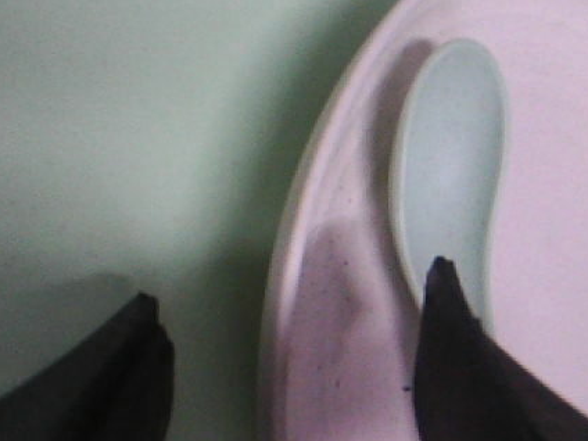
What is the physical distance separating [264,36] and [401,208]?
0.05 meters

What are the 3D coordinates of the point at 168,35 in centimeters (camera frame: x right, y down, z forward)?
(-2.5, -3.7, 13.7)

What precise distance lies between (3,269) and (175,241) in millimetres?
32

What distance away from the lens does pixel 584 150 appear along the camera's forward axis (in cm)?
21.7

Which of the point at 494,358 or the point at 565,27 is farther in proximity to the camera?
the point at 565,27

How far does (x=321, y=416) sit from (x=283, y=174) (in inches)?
2.08

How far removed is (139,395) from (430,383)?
0.156ft

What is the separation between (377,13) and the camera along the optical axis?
172mm

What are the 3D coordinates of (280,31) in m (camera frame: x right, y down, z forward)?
(-0.003, -0.043, 0.153)

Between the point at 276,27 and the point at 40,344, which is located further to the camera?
the point at 276,27

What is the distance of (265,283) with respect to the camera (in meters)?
0.15

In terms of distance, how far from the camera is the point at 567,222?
0.21m

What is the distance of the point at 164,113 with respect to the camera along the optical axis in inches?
5.34

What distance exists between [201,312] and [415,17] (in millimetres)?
88

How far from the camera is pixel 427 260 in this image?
0.16m

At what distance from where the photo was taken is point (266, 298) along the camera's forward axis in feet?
0.44

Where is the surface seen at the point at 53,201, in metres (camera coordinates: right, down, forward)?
(-0.043, -0.003, 0.123)

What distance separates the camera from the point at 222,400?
139mm

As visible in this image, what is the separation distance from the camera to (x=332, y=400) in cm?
14.7

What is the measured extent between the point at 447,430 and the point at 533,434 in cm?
2.7

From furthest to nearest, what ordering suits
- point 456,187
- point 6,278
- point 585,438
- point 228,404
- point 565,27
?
point 565,27
point 456,187
point 228,404
point 6,278
point 585,438

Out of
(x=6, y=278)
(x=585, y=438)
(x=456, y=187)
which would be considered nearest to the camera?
(x=585, y=438)
